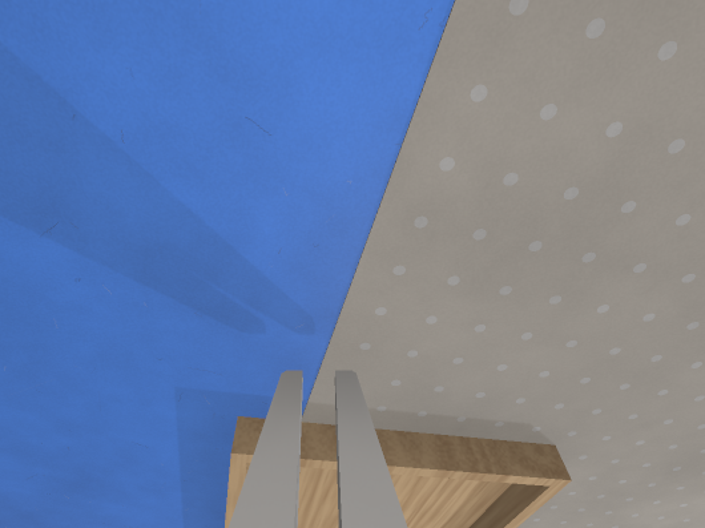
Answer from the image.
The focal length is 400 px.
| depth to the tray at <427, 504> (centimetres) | 22.2 |
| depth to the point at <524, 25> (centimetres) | 8.4 |
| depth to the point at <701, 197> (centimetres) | 11.3 |
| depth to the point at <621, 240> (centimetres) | 12.1 |
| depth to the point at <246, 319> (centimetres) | 13.4 |
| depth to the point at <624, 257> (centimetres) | 12.5 |
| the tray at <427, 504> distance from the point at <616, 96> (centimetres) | 21.0 |
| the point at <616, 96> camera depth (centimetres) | 9.4 |
